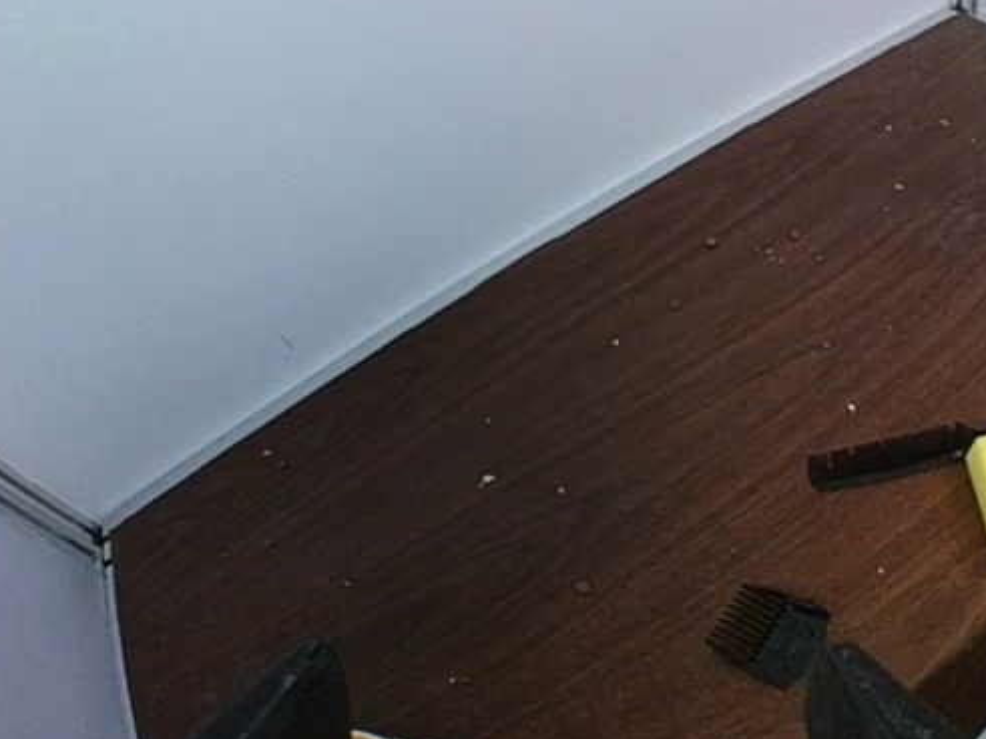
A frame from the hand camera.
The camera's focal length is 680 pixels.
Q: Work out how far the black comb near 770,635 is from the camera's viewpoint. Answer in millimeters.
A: approximately 341 mm
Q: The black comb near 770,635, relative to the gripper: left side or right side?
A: right
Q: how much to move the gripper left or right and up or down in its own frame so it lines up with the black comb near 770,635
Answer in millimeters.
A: right 107 mm; down 206 mm
